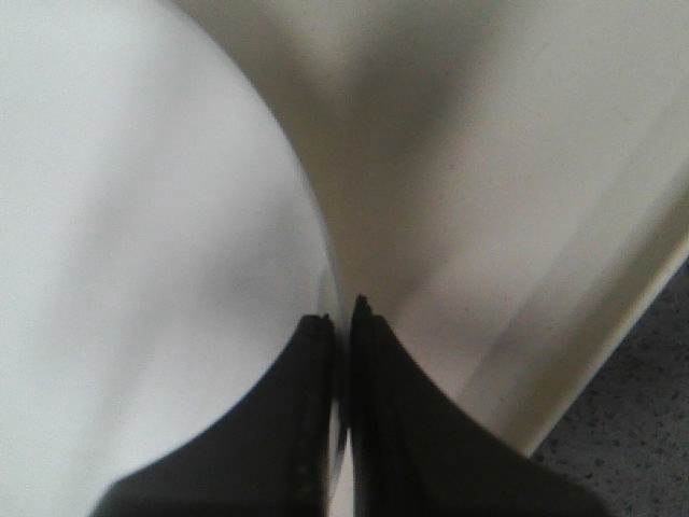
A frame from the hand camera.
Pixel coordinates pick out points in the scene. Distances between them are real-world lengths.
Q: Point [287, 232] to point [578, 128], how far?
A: It's about 7.4 cm.
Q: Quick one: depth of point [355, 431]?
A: Approximately 9.7 cm.
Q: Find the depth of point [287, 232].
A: Its depth is about 13.5 cm.
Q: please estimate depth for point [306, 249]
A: About 13.5 cm.
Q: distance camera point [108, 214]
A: 14.5 cm or so.
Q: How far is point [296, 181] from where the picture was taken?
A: About 13.2 cm.
